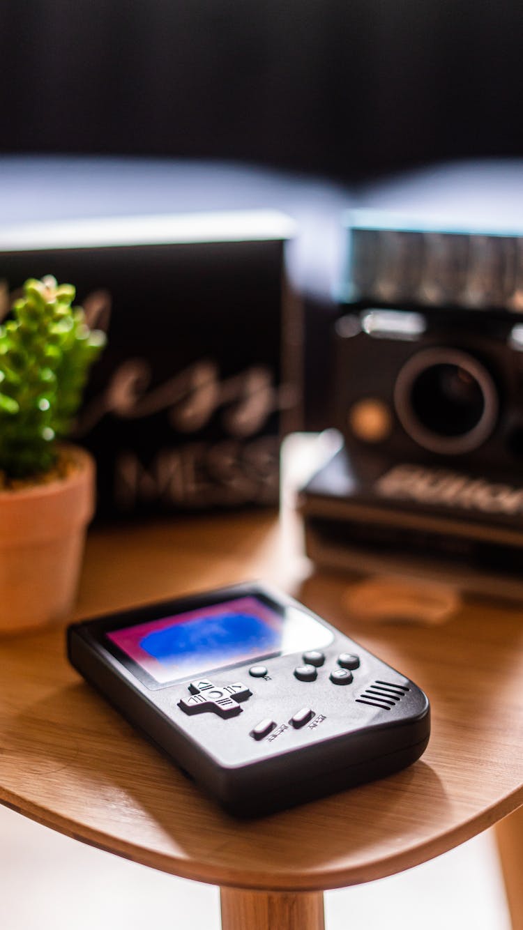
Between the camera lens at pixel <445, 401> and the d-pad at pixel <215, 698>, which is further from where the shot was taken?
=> The camera lens
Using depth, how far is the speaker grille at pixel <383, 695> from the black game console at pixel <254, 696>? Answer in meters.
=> 0.043 meters
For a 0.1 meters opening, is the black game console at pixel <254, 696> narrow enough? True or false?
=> True
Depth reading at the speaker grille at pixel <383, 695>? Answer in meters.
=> 0.488 meters
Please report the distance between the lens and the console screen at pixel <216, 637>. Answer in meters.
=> 0.532 meters
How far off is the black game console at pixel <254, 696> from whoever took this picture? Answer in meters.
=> 0.490 meters
